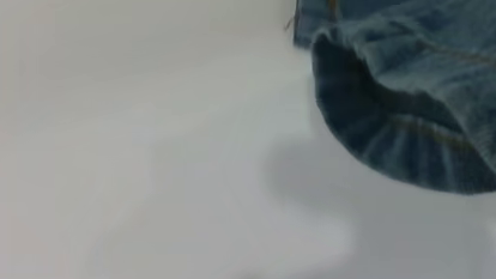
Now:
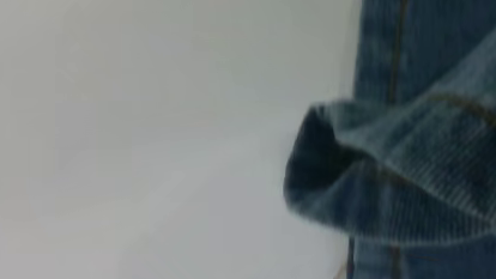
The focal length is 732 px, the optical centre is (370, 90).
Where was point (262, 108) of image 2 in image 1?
out of view
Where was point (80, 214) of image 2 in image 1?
out of view
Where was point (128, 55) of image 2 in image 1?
out of view
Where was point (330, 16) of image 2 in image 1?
out of view
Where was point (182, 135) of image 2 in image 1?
out of view
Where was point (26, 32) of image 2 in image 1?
out of view
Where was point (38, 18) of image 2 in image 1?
out of view
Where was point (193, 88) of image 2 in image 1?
out of view
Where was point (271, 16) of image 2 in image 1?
out of view
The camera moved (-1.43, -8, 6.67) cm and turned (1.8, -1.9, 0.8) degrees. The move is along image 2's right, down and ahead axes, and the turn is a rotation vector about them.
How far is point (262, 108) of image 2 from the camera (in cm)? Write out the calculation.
Match in image 1: out of view, so can't triangulate
Estimated depth ~ 26.8 cm
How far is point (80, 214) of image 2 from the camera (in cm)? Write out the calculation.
Match in image 1: out of view, so can't triangulate
Estimated depth ~ 26.3 cm
